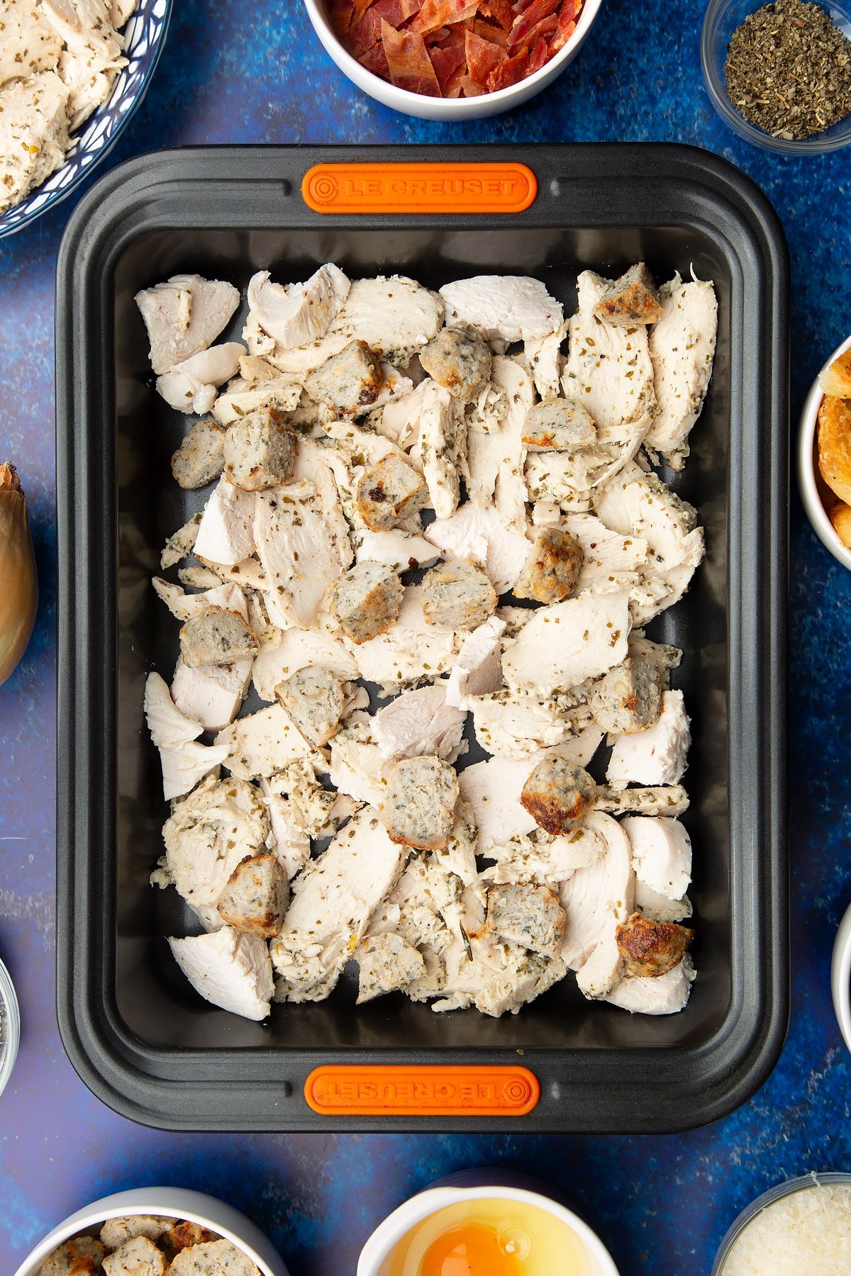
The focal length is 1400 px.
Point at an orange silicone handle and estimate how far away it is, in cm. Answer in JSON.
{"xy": [420, 1090], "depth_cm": 52.0}
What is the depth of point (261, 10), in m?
0.582
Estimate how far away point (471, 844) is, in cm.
56.6
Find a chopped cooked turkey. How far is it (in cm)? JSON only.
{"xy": [335, 906], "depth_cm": 56.6}
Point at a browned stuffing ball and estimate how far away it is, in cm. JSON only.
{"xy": [368, 600], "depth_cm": 55.1}
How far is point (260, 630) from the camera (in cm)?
57.7
